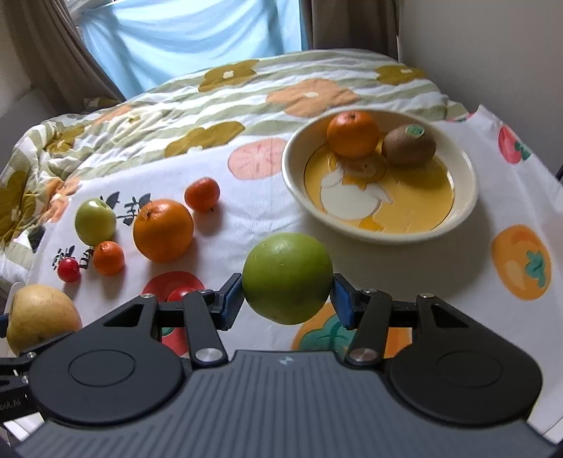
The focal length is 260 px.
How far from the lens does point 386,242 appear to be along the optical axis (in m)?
0.188

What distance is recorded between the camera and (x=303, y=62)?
38.52 inches

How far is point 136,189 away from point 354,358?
351mm

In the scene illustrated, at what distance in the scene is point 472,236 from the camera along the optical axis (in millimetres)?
203

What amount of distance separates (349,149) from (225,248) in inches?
6.39

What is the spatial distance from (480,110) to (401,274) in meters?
0.314

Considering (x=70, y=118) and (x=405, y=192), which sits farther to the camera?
(x=70, y=118)

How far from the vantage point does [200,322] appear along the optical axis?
7.4 cm

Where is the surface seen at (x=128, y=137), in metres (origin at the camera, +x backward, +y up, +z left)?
(-0.840, 0.300, 0.592)

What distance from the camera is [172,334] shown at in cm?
18.7

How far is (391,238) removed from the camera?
0.589ft

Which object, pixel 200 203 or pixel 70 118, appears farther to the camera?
pixel 70 118

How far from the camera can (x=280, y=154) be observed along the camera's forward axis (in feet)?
1.037

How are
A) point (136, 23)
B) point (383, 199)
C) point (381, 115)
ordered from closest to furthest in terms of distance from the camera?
point (383, 199) < point (381, 115) < point (136, 23)

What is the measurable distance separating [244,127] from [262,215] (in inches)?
21.03

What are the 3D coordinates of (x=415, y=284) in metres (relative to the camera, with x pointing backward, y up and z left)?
(-0.188, -0.054, -0.105)

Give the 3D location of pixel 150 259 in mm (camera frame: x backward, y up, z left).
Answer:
(-225, -41, 129)

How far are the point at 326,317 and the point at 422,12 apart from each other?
131.3cm

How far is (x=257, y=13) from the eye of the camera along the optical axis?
3.793 feet

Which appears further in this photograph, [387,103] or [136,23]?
[136,23]

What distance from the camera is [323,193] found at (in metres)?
0.256

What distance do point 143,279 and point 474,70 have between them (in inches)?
44.36

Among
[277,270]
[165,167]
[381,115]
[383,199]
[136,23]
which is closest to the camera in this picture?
[277,270]
